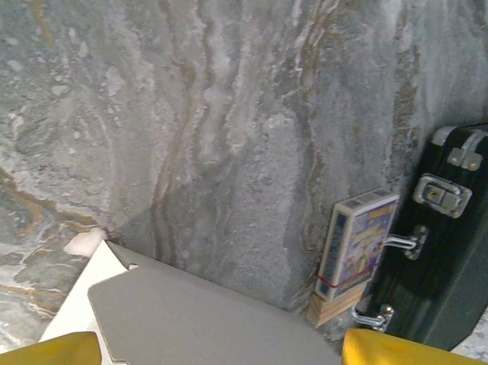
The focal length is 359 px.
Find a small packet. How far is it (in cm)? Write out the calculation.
Pixel: (356, 251)
Opposite edges: (335, 298), (371, 190)
Apparent span = √((371 - 335)² + (298 - 190)²) = 114 px
Actual span ≈ 9.4 cm
Distance from the camera = focal length · actual span / apparent span = 359 · 9.4 / 114 = 29.6 cm
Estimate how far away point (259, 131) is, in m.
0.197
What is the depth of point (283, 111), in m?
0.200
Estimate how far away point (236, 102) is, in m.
0.180
